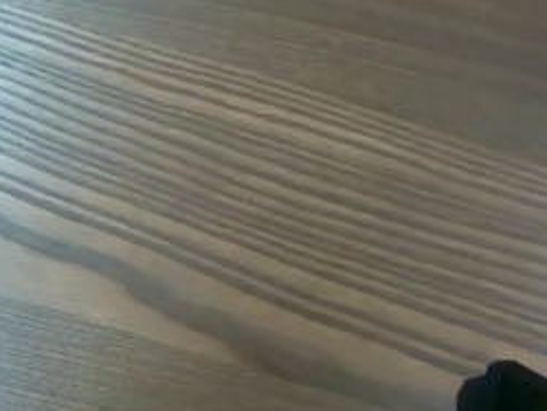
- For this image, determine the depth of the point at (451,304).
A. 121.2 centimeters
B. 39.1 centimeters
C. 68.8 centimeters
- B
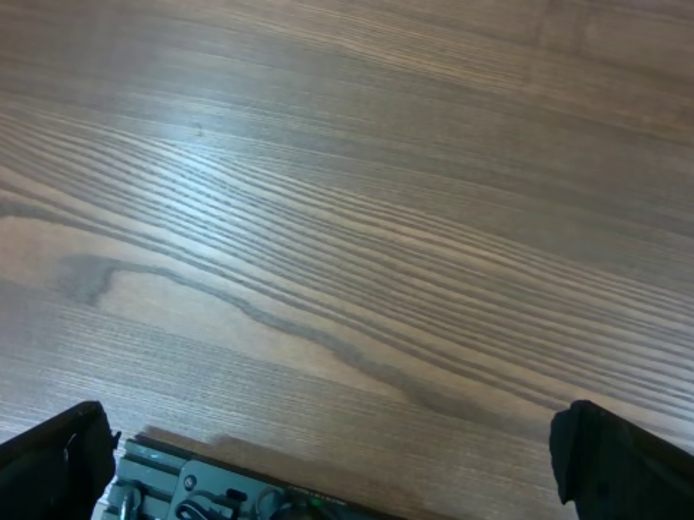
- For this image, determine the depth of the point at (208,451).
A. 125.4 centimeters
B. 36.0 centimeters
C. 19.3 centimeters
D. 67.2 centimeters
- B
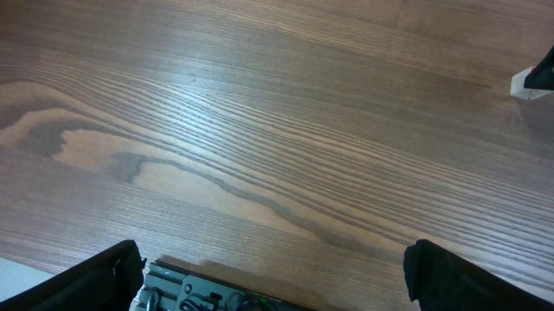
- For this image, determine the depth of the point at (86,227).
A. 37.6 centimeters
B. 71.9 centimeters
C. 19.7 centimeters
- A
